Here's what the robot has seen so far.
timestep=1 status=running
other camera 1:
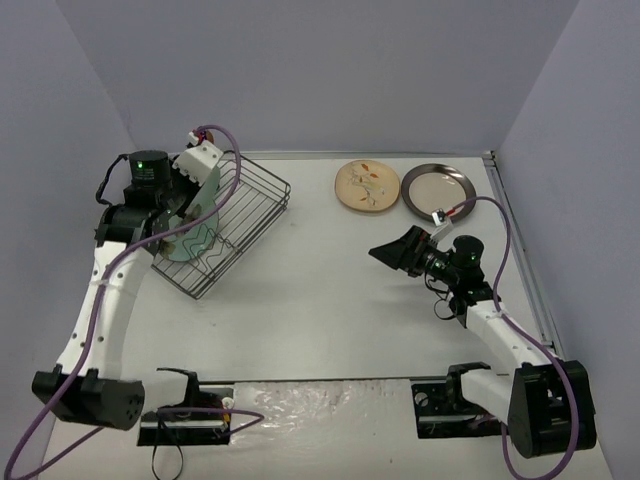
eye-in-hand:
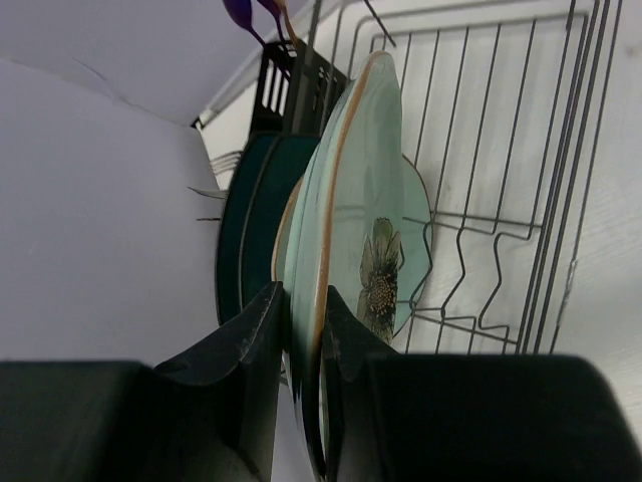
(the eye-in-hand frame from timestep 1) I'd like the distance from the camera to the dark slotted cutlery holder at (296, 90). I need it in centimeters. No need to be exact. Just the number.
38
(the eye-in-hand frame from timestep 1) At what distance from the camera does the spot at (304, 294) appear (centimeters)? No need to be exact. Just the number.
12
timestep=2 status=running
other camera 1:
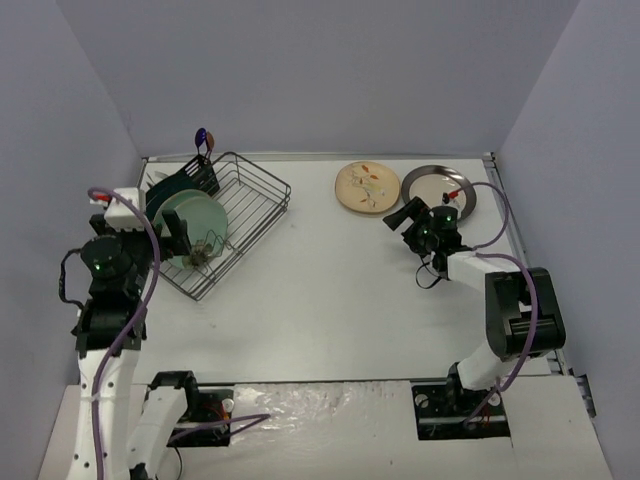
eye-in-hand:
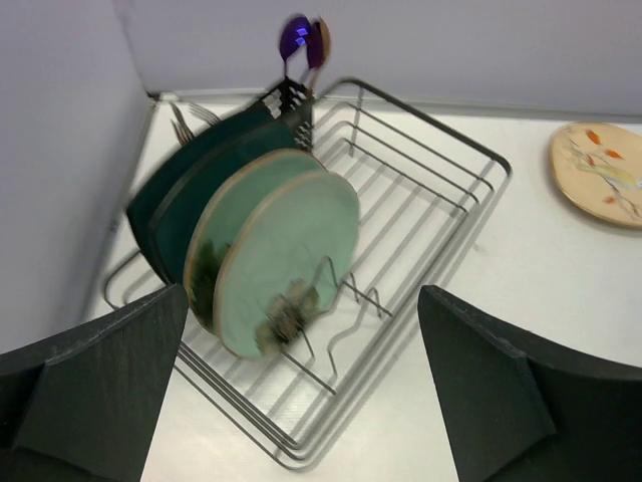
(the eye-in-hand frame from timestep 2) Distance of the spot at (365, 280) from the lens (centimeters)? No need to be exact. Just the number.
49
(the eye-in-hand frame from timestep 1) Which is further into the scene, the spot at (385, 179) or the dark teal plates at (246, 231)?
dark teal plates at (246, 231)
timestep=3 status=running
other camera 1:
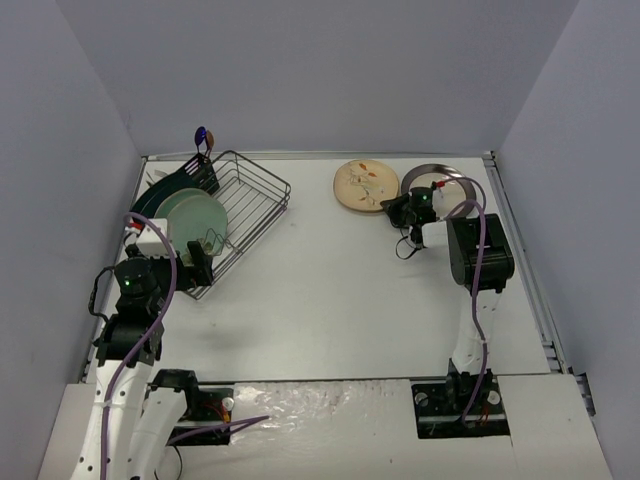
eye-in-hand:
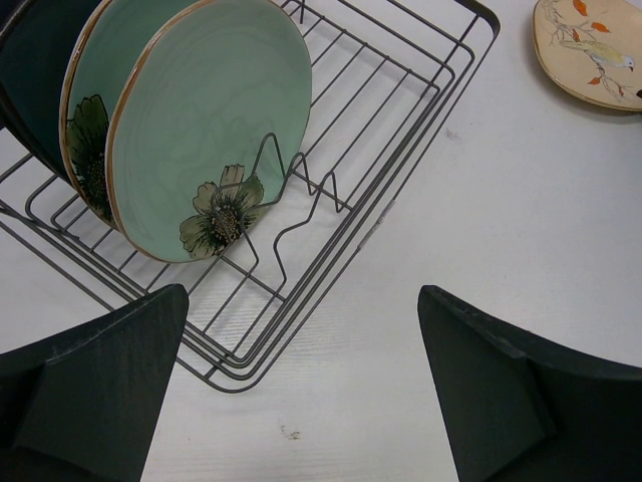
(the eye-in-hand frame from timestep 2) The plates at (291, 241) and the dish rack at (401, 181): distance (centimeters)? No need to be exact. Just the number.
27
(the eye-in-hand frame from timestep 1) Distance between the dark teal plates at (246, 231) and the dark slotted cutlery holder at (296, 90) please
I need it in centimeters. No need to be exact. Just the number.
16
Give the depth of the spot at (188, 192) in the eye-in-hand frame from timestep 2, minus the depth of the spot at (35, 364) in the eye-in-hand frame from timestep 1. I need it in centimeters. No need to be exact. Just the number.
28
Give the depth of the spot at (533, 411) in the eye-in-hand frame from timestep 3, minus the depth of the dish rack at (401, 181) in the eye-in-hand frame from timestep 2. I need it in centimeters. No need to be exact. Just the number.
-50
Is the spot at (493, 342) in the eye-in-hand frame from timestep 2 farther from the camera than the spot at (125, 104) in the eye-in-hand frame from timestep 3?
no
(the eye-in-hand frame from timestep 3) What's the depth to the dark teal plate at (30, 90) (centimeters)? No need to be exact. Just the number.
21
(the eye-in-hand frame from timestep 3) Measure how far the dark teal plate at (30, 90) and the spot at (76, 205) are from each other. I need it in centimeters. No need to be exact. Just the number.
17
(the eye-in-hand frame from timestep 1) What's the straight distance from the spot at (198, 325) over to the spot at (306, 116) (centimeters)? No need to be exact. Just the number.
28
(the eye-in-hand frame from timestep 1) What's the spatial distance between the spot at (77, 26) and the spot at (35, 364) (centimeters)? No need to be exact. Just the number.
53
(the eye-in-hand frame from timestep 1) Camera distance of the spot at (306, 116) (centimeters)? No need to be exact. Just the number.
40
